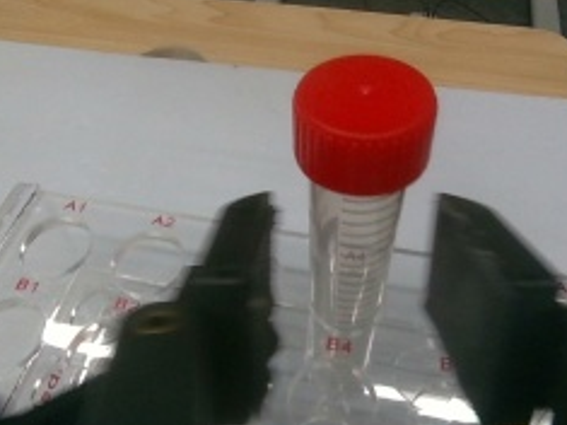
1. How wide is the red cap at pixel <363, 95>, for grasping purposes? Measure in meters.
0.019 m
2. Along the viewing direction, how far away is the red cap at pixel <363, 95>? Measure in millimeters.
73 mm
